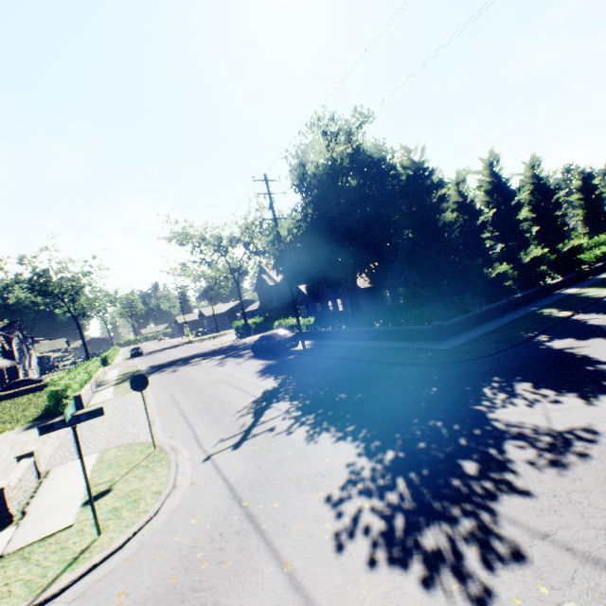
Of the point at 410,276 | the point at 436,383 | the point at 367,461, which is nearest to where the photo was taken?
the point at 367,461

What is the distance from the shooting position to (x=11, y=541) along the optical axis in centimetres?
609

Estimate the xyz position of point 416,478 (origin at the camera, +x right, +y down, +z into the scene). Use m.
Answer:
(2.01, 3.12, 5.38)

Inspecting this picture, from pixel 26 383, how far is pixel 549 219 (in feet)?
179

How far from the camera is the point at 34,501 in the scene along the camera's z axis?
7.57 m

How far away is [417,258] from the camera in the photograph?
59.0 feet

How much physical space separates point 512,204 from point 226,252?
34645 mm

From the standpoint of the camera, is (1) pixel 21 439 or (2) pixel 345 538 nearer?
(2) pixel 345 538

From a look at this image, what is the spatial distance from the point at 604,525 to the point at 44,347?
8924cm

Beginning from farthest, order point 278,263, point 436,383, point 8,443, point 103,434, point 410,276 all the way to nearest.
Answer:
point 410,276 > point 278,263 > point 8,443 > point 103,434 > point 436,383

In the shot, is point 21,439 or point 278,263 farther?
point 278,263

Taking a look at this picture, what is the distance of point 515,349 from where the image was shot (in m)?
11.1

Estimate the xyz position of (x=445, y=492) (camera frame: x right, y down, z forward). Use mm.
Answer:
(2300, 3064, 4891)

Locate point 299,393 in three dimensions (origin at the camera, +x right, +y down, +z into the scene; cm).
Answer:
(-13, 349, 1171)

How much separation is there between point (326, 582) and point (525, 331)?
516 inches

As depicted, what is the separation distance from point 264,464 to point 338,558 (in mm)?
3211

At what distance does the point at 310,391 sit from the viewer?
11695 mm

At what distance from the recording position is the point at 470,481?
502cm

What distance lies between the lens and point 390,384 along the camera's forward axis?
10.4 meters

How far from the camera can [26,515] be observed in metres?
6.97

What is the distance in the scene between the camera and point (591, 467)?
475 centimetres

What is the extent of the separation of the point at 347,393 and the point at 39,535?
27.3 feet
